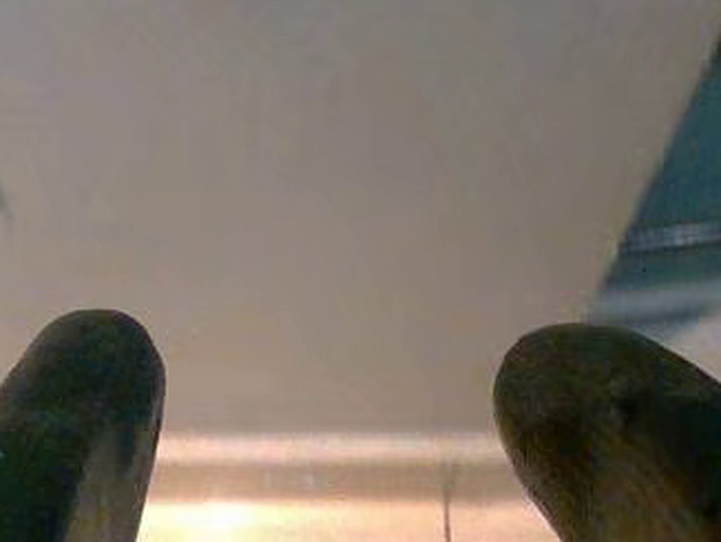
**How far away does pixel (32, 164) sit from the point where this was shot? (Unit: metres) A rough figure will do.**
Pixel (32, 164) sits about 0.34 metres away.

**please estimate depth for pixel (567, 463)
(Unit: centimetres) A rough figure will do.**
That's 9 centimetres.

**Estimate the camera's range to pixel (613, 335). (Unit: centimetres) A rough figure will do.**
Depth: 9 centimetres.

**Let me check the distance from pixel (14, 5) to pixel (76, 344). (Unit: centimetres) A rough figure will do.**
Somewhere around 22 centimetres.

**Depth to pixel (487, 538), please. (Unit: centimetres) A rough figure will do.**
The depth is 68 centimetres.

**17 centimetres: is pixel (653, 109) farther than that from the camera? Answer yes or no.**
Yes.

